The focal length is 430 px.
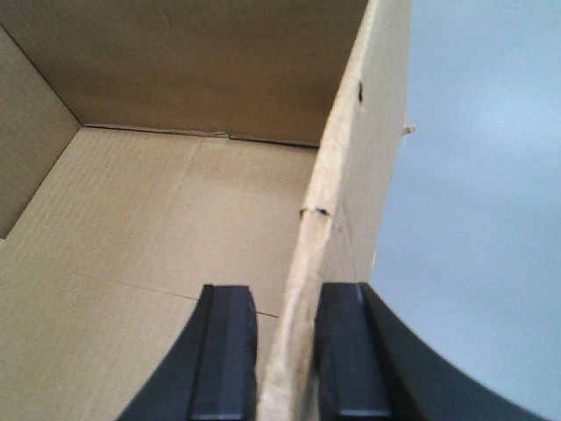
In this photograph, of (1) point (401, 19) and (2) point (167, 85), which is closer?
(1) point (401, 19)

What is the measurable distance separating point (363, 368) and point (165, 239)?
0.278m

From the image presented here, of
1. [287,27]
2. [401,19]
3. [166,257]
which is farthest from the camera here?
[166,257]

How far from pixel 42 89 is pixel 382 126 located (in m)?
0.312

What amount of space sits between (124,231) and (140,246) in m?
0.022

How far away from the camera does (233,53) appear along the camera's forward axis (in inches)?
11.45

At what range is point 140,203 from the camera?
360 millimetres

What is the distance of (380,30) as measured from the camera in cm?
15.1

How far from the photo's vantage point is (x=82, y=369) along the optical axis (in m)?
0.293

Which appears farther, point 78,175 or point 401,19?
point 78,175

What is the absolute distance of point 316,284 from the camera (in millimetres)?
100

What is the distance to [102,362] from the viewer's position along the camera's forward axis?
0.967 feet

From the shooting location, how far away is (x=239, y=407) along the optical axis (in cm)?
6.9

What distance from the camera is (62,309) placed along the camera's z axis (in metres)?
0.318

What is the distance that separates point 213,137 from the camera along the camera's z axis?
0.381m

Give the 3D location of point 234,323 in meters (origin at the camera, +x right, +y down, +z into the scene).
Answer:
(-0.010, 0.027, 0.091)

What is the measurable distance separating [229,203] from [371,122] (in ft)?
0.698

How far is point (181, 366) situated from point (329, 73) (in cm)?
24.0

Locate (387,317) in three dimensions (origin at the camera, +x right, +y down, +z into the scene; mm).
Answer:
(22, 25, 90)

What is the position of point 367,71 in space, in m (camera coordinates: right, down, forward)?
(0.027, -0.039, 0.138)

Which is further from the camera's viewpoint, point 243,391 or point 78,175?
point 78,175

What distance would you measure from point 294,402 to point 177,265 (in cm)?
25.1

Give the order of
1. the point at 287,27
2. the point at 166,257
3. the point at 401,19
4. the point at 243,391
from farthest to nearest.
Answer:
the point at 166,257 > the point at 287,27 > the point at 401,19 > the point at 243,391
